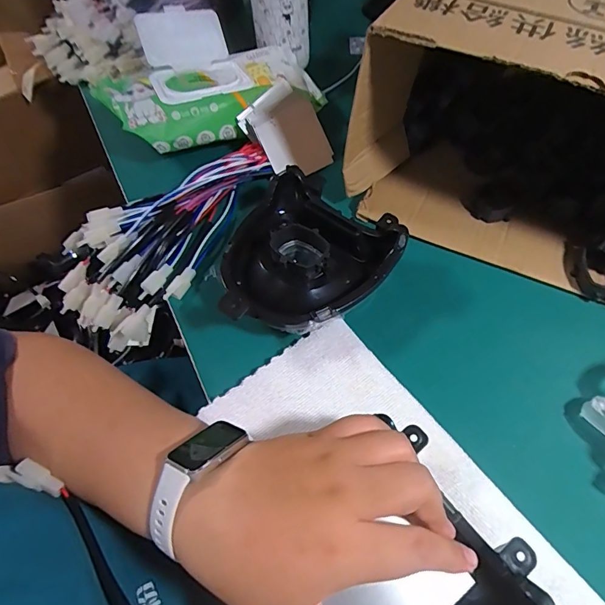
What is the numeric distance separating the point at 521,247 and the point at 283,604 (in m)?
0.341

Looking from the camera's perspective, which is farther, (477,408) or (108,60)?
(108,60)

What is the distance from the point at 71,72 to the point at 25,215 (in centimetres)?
32.9

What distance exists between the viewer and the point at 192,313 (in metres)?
0.372

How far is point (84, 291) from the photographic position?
39.8cm

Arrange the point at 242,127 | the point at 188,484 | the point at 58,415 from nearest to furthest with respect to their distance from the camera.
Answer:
the point at 188,484 < the point at 58,415 < the point at 242,127

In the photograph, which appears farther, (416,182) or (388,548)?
(416,182)

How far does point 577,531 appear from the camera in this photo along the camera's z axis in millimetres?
281

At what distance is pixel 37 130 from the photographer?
2.387 ft

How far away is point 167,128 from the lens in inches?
16.51

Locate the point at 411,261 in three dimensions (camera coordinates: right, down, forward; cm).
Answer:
(10.1, -3.7, 38.1)

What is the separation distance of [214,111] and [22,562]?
388 mm

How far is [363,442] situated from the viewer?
22.5cm

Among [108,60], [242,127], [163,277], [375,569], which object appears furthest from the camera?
[108,60]

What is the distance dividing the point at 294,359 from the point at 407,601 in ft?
0.557

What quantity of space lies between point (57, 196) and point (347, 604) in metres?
0.811

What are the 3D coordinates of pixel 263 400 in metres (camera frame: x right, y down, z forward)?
(-0.028, 0.073, 0.317)

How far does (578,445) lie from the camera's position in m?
0.299

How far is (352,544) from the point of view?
19.2 cm

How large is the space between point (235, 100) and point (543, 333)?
368 mm

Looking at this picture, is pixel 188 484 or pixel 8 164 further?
pixel 8 164

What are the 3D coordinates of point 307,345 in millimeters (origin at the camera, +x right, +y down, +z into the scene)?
(5, 34, 337)

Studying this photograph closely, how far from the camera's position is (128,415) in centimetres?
27.5
